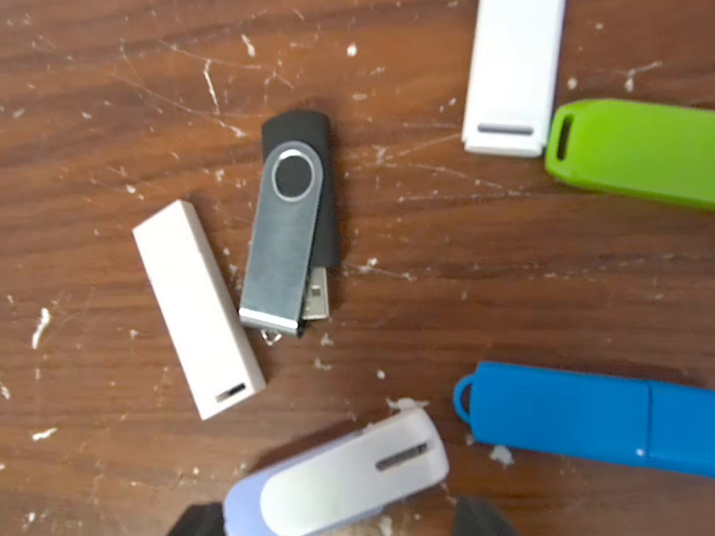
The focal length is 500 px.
Q1. Could you tell me whether the black-and-silver swivel drive would fit into a gap 1 cm wide?
A1. No.

Q2. How far back from the lens is the black-and-silver swivel drive? Use a full sentence.
A2. The camera's distance to the black-and-silver swivel drive comes out to 13.6 cm.

Q3. How long is the black-and-silver swivel drive physically? Use a full sentence.
A3. The longest measurement of the black-and-silver swivel drive is around 5.7 cm.

